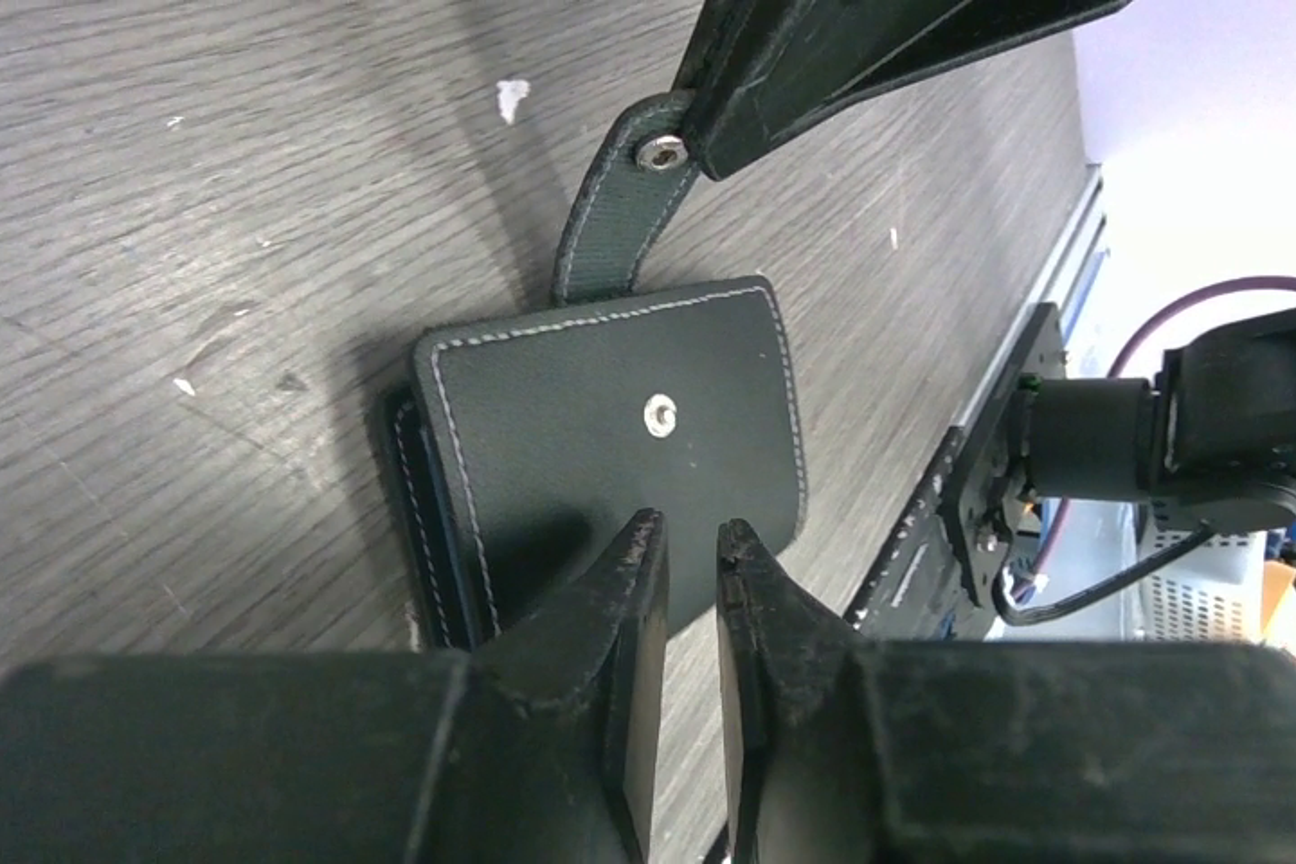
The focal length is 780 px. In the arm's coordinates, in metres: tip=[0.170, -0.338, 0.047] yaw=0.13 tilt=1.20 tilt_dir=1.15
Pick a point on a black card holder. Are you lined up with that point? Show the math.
Black card holder: at (587, 413)
Going straight down, the gripper lands at: (570, 523)
Error right in the picture: about -0.014 m, after correcting for the viewing angle (in raw pixels, the point is right of the landing spot)
Error up in the picture: about 0.022 m
Picture right, in the arm's axes = (cos(yaw), sin(yaw)) = (cos(0.13), sin(0.13)) = (0.992, 0.130)
Picture up, in the arm's axes = (-sin(yaw), cos(yaw)) = (-0.130, 0.992)
Move = error right * picture right + error up * picture up = -0.014 * (0.992, 0.130) + 0.022 * (-0.130, 0.992) = (-0.017, 0.020) m
Goal = tip + move = (0.170, -0.338) + (-0.017, 0.020) = (0.153, -0.318) m
Distance to move = sqrt((-0.017)^2 + 0.020^2) = 0.026 m
Lined up (within 0.02 m)? 0.026 >= 0.02, so no
